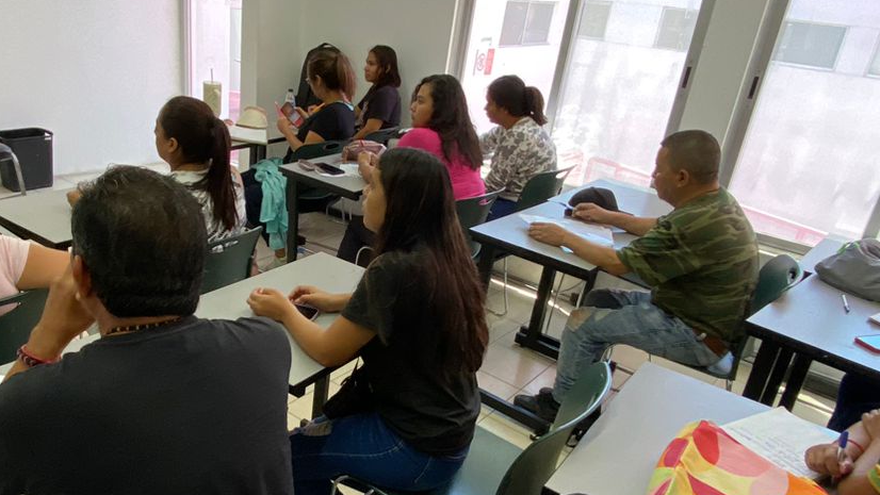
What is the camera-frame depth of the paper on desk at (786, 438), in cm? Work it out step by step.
Edges: (721, 426), (815, 473)
Actual span parallel to the image plane ≈ 25.2 cm
Span in pixels = √((815 − 721)² + (473 − 426)²) = 105 px
Focal length ≈ 710 px
Distance from the camera = focal length × actual span / span in pixels = 710 × 25.2 / 105 = 170.4 cm
